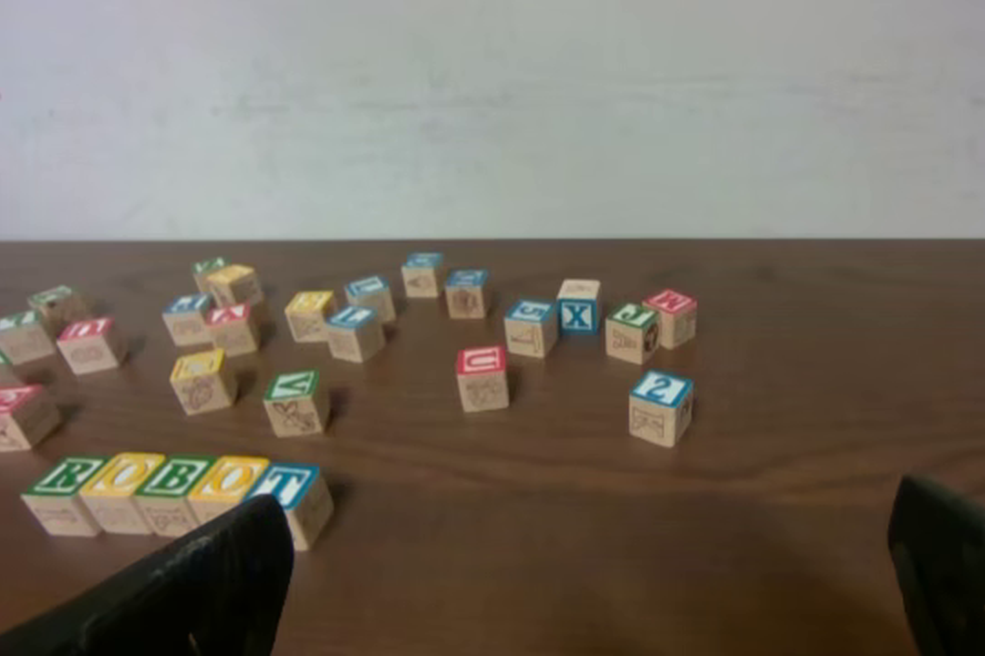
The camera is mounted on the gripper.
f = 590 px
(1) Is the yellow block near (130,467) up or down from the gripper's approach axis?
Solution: down
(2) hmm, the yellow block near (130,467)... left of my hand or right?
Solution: left
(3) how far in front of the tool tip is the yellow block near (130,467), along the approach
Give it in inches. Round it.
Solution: 7 in
